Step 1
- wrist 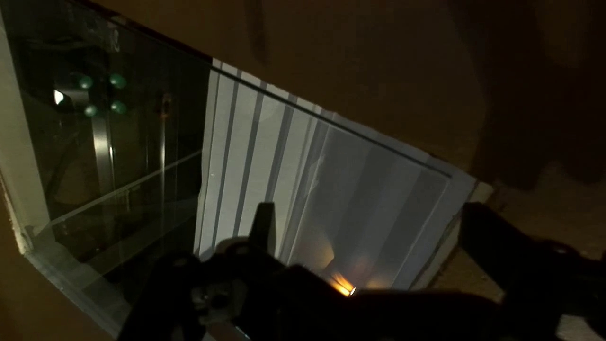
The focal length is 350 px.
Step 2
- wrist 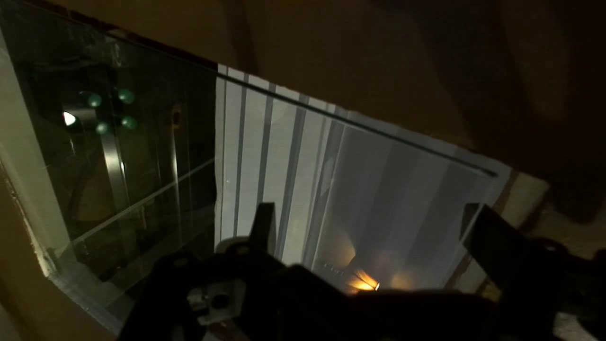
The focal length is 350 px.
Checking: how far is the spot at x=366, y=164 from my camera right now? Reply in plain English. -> The camera is 32.2 cm from the spot at x=366, y=164.
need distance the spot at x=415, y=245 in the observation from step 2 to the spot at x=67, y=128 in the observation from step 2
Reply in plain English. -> 41.9 cm
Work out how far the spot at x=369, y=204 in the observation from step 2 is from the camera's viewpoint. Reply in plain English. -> Around 34.3 cm.
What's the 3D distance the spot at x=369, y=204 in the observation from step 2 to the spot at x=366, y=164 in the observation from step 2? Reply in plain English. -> Roughly 4.4 cm in a straight line.
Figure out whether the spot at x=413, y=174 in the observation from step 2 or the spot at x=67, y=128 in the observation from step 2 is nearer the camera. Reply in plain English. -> The spot at x=413, y=174 in the observation from step 2 is closest.
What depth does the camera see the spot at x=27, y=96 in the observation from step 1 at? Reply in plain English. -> Approximately 44.0 cm.
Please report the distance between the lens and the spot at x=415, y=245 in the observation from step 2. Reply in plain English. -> Maybe 33.7 cm.
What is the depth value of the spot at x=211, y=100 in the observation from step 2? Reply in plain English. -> I'd say 38.2 cm.
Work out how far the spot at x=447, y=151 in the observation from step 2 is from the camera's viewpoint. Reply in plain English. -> Looks like 28.0 cm.
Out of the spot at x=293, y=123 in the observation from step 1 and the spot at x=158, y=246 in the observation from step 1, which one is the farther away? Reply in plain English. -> Looks like the spot at x=158, y=246 in the observation from step 1.
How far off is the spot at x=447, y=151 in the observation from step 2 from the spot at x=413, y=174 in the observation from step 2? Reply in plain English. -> approx 3.5 cm
